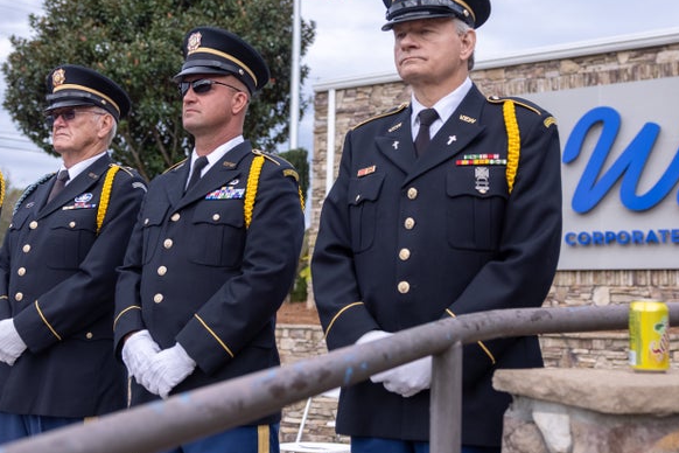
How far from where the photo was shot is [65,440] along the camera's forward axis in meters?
1.09

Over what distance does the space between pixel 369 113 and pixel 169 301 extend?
10056 millimetres

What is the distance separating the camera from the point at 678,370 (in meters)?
2.45

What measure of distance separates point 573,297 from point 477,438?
9.00 meters

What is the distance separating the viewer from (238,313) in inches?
118

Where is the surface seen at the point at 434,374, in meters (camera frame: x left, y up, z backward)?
(-0.19, -0.30, -1.96)

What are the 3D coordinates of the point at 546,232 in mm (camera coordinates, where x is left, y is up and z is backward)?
(-535, -16, -2478)

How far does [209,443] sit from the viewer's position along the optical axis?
2.97m

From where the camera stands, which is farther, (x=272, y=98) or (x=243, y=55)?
(x=272, y=98)

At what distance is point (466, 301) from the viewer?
7.91ft

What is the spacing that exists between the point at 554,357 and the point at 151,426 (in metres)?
9.16

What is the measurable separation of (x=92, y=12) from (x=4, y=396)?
14.5 m

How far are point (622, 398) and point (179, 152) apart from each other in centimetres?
1596

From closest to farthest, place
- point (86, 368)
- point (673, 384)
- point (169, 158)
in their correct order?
point (673, 384)
point (86, 368)
point (169, 158)

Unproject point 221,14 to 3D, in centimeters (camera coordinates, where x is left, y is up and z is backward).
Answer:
(213, 381, -1709)

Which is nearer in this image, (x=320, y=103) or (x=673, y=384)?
(x=673, y=384)

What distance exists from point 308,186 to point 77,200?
10385 millimetres

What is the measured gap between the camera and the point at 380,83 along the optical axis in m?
12.9

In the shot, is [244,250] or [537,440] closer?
[537,440]

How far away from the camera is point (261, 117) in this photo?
59.0 feet

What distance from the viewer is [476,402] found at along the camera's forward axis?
2.39m

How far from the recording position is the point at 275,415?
3.22 meters

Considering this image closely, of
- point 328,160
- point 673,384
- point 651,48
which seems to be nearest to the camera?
point 673,384
